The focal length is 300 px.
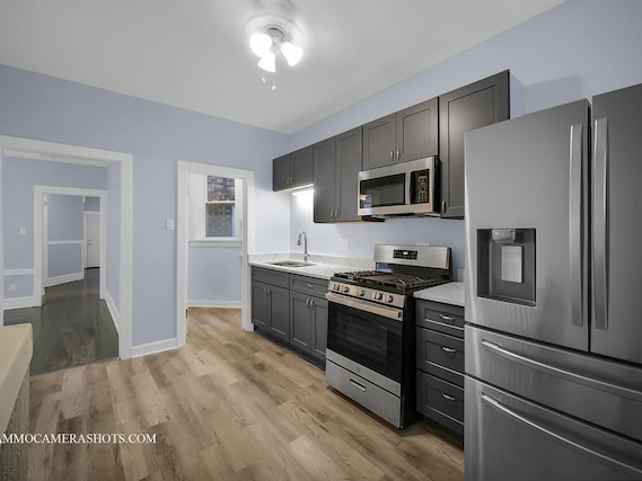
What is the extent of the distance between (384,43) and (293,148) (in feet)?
7.26

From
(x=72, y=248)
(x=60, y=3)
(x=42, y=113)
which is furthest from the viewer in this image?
(x=72, y=248)

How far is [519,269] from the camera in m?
1.40

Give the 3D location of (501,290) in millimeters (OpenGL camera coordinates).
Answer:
(881, -242, -1467)

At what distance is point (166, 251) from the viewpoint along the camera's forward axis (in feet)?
11.1

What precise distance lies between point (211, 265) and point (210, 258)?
0.12 meters

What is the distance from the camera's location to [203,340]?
366cm

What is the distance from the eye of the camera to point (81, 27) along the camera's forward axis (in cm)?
218

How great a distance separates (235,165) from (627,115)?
3.60 meters

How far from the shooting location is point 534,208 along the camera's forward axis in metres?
1.30

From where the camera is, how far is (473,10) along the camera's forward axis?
1.95 metres

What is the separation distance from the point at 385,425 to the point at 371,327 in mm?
653

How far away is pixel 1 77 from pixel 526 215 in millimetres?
4035

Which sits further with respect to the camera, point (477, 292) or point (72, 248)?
point (72, 248)

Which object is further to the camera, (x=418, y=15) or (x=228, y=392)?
(x=228, y=392)

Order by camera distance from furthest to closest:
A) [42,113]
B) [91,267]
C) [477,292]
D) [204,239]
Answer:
[91,267] → [204,239] → [42,113] → [477,292]

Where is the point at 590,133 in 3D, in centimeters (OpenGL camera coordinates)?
(104, 41, -116)

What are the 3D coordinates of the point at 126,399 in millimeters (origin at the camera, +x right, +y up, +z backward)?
(-1514, -1244, -2406)

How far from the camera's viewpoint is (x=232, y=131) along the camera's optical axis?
12.7 ft

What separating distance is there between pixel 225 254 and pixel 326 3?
13.4ft

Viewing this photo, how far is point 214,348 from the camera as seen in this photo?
135 inches

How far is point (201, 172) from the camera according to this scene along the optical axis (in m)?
3.65
